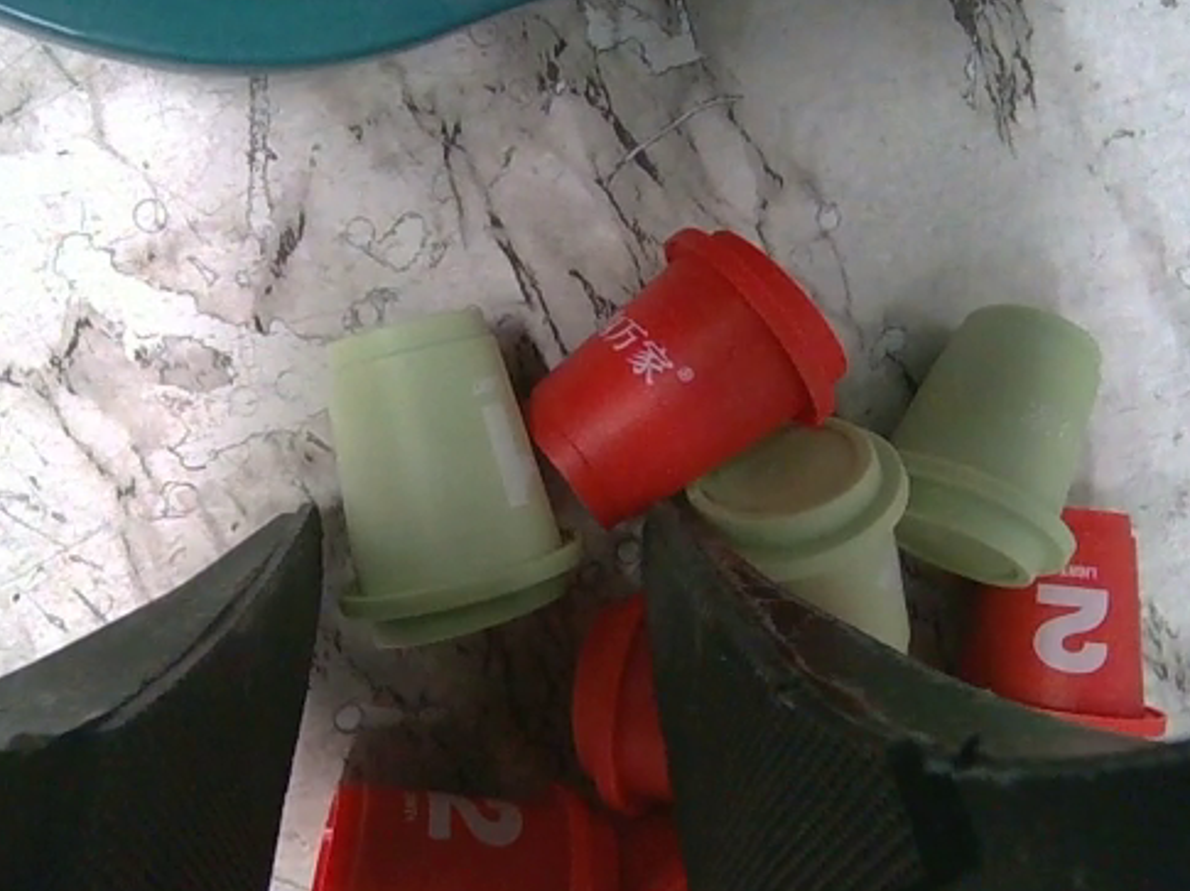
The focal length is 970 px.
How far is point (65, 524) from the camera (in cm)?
14.3
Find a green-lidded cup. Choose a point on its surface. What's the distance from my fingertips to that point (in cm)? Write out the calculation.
Where the fingertips would meet: at (459, 539), depth ≈ 14.9 cm
Green-lidded cup: at (990, 440), depth ≈ 15.6 cm
Forward = object depth - fingertip depth = 15.6 - 14.9 = 0.7 cm
Right of the fingertips ≈ 8.6 cm
Down from the fingertips ≈ -1.5 cm
Total distance = √(forward² + right² + down²) = √(0.7² + 8.6² + (-1.5)²) = 8.8 cm
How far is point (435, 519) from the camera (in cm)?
13.0
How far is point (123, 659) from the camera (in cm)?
8.8
